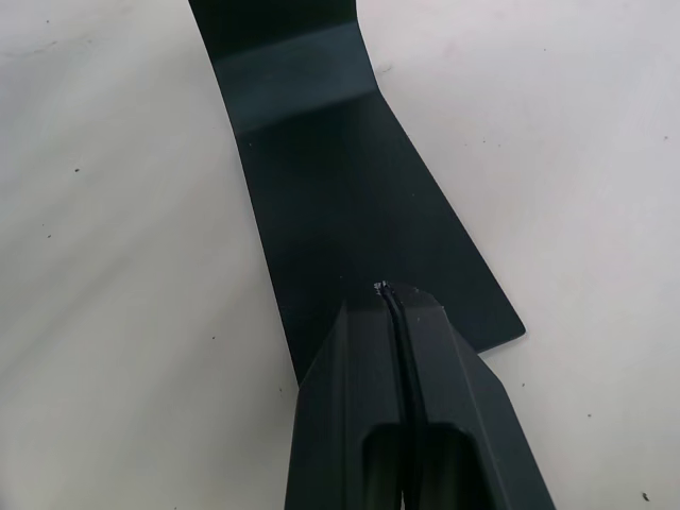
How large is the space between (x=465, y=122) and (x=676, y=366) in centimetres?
8.6

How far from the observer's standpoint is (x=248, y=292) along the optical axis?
0.109 metres

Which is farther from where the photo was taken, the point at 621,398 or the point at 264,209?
the point at 264,209

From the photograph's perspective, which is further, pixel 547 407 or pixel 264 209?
pixel 264 209

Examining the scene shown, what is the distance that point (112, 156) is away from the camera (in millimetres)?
141

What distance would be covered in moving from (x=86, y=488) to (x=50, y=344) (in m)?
0.040

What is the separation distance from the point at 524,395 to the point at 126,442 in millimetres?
90

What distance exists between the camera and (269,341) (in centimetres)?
10.2

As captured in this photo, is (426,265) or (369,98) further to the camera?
(369,98)

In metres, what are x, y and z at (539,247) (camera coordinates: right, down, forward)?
(0.052, -0.002, 0.108)

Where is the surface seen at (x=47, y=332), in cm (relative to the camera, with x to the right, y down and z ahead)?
(-7.9, 2.1, 11.2)

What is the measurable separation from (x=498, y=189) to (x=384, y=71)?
0.062 metres

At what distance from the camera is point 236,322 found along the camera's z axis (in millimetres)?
106

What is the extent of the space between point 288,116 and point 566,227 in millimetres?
91

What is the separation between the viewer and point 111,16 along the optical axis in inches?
7.24

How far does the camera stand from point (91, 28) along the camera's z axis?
0.594 feet

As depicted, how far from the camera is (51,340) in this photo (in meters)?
0.111

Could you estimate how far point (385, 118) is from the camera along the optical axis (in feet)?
0.447

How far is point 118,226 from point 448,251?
99 mm

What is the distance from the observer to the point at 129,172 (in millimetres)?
137

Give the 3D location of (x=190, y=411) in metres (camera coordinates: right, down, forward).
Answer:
(-0.034, 0.036, 0.096)
